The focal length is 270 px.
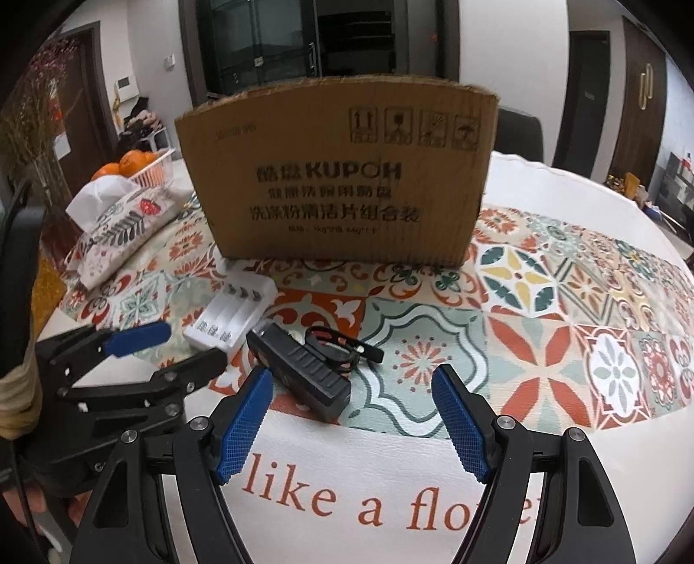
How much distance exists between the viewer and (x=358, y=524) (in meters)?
0.102

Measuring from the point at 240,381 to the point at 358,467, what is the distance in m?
0.094

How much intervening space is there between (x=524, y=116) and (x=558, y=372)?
759 mm

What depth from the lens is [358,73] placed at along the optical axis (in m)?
2.354

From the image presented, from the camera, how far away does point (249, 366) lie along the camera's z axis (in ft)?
0.555

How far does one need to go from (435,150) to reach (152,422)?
203mm

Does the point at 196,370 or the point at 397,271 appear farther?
the point at 397,271

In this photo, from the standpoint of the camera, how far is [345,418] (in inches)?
5.65

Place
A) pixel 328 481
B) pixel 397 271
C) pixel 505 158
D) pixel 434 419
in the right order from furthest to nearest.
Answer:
pixel 505 158 → pixel 397 271 → pixel 434 419 → pixel 328 481

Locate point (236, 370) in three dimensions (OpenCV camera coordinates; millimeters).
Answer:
(-79, 49, 167)

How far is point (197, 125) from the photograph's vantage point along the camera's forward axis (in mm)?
138

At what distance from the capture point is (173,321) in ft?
0.653

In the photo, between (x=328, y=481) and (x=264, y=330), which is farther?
(x=264, y=330)

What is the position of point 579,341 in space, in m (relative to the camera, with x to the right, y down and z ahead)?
(0.189, 0.035, 0.159)

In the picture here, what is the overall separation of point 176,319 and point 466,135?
0.264 metres

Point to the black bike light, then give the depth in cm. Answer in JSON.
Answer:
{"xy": [304, 369], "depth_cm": 13.5}

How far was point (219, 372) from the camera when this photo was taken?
0.465 ft

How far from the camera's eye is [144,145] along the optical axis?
1.159 metres
